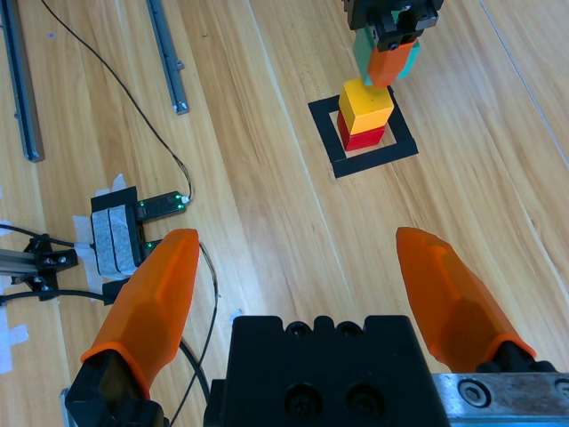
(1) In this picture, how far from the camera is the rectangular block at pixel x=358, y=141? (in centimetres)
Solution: 39.3 cm
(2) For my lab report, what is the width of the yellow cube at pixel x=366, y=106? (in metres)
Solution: 0.050 m
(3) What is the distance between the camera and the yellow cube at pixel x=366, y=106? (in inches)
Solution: 13.2 in
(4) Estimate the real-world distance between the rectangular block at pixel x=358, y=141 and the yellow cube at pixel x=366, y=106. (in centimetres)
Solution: 6.2 cm
